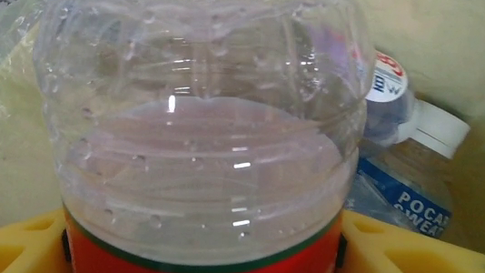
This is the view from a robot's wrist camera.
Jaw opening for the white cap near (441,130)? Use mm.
Approximately 25 mm

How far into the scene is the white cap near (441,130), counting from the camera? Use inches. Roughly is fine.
Approximately 7 in

